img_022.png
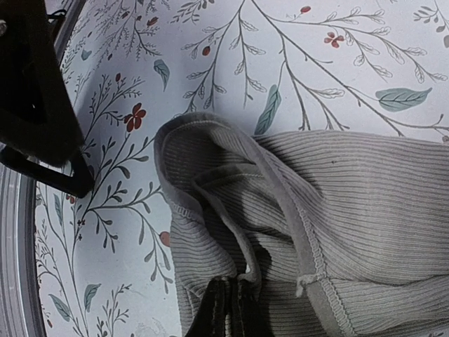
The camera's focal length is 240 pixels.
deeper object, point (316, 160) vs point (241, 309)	Point (316, 160)
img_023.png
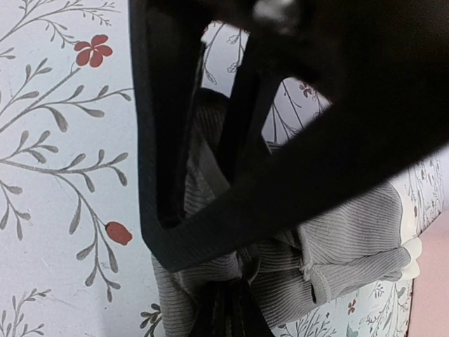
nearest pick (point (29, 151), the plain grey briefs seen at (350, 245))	Point (29, 151)
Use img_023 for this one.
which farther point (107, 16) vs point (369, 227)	Point (369, 227)
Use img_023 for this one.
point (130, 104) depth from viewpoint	0.10 m
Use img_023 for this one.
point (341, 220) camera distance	0.12 m
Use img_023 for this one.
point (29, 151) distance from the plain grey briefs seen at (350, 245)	0.17 m
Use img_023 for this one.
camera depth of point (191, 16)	0.04 m
